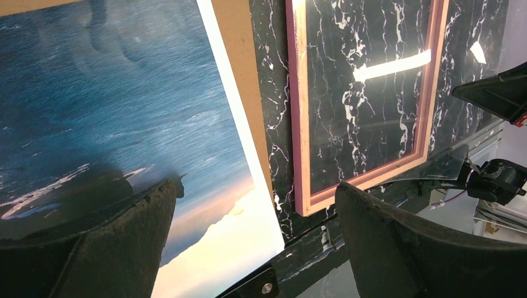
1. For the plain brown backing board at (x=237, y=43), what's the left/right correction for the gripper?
left: 2.3 cm
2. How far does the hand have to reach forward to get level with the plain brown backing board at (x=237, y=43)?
about 21.3 cm
